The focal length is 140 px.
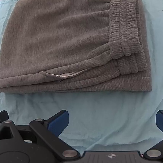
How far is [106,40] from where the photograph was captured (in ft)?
0.773

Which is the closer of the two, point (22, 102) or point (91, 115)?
point (91, 115)

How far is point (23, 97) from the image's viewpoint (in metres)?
0.327

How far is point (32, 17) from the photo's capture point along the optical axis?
0.309 meters

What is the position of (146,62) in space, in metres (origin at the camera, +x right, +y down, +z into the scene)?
(0.110, -0.033, 0.227)

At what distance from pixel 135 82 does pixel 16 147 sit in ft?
0.738

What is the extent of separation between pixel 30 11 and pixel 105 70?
23.8cm

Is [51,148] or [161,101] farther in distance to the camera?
[161,101]

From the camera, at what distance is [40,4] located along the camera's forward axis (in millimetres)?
303

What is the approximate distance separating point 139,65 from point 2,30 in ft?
1.372

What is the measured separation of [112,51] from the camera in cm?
22.4

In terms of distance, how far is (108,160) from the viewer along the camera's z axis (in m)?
0.053

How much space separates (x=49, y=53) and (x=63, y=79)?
0.065 m

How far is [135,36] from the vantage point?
204 mm

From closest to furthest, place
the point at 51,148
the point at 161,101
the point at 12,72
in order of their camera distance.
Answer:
the point at 51,148 → the point at 161,101 → the point at 12,72

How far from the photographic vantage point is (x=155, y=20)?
0.284 m

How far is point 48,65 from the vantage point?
26.3cm

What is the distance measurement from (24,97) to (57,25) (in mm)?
183

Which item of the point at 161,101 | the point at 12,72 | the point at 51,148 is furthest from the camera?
the point at 12,72

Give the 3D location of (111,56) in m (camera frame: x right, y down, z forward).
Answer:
(0.049, -0.040, 0.230)

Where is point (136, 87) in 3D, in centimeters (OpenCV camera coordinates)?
(9.7, 1.1, 24.2)

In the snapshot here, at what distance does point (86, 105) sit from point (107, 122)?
52 mm

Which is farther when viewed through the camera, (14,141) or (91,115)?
(91,115)
